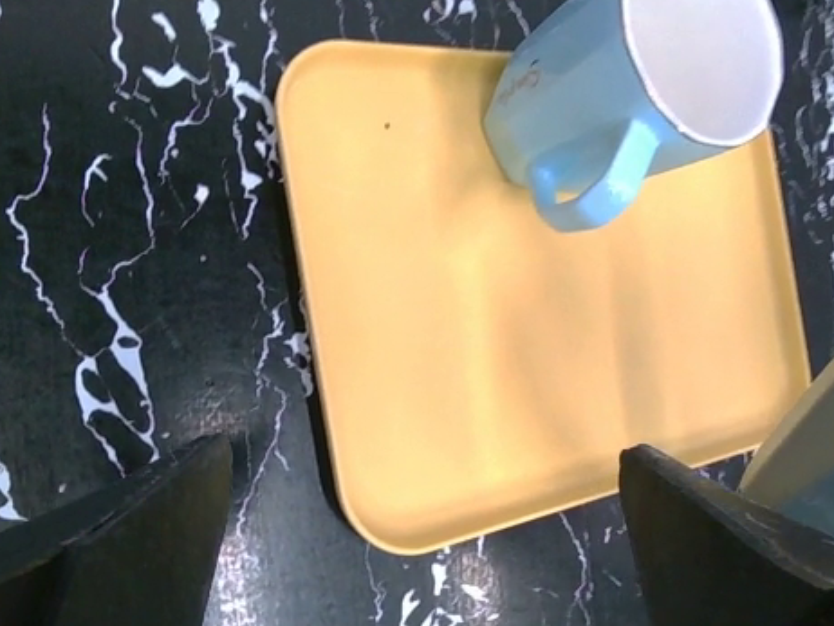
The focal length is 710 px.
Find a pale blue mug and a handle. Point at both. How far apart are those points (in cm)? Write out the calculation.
Pale blue mug: at (654, 73), depth ~ 24.3 cm
Handle: at (609, 195), depth ~ 24.9 cm
Offset across the image ~ 4.4 cm
Depth offset = 24.9 - 24.3 = 0.6 cm
Distance = sqrt(offset across the image**2 + depth offset**2) = sqrt(4.4**2 + 0.6**2) = 4.4 cm
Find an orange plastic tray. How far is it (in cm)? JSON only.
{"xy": [497, 352], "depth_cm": 33.5}
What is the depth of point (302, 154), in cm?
29.4
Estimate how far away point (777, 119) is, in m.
0.452
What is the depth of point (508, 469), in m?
0.333
